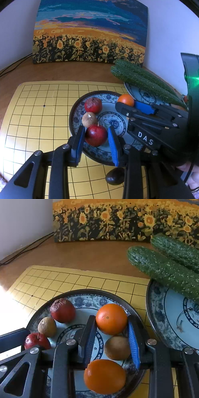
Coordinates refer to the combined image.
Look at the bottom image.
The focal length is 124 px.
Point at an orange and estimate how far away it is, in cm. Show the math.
Position in the image: (111, 319)
Endpoints: (101, 307), (122, 332)
Apparent span = sqrt((122 - 101)**2 + (332 - 307)**2) = 33 px
Real span ~ 3.0 cm
Distance = focal length * real span / apparent span = 124 * 3.0 / 33 = 11.3 cm
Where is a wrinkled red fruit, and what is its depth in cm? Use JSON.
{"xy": [62, 310], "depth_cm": 12.6}
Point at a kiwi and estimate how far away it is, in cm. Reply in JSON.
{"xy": [117, 348], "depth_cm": 10.0}
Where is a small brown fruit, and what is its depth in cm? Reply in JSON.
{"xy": [47, 327], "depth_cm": 11.8}
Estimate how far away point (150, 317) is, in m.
0.123
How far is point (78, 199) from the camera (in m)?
0.262
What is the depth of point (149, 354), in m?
0.068
